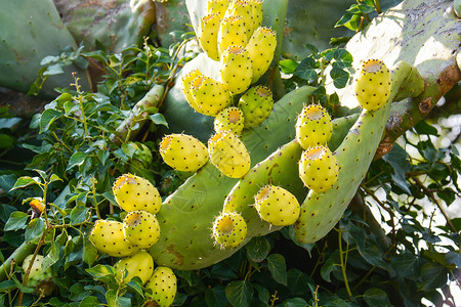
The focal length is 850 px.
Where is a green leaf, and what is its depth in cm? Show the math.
Position in the image: (26, 182)
Opposite edges: (10, 189), (38, 178)
Span in the image = sqrt((38 - 10)^2 + (189 - 178)^2) = 30 px
Actual span: about 3.8 cm
Distance = focal length * actual span / span in the image = 850 * 3.8 / 30 = 107.7 cm
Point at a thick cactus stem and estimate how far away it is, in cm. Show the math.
Position in the image: (349, 168)
Opposite edges: (304, 242), (407, 63)
Span in the image = sqrt((407 - 304)^2 + (242 - 63)^2) = 207 px
Actual span: about 24.7 cm
Distance = focal length * actual span / span in the image = 850 * 24.7 / 207 = 101.4 cm
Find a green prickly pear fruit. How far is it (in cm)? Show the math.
Position in the image: (261, 50)
Opposite edges: (255, 81), (264, 27)
Span in the image = sqrt((264 - 255)^2 + (81 - 27)^2) = 55 px
Actual span: about 7.2 cm
Distance = focal length * actual span / span in the image = 850 * 7.2 / 55 = 111.3 cm
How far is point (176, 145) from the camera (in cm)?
103.3
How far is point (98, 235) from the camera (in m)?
1.02
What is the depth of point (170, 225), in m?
1.05
